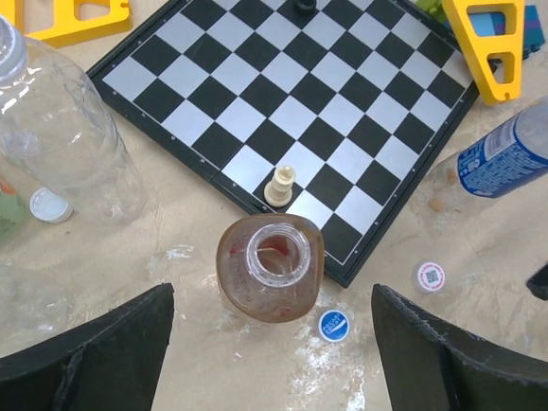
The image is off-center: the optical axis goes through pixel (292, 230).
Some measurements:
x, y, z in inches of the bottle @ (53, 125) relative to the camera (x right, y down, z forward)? -4.9, -2.2, 7.6
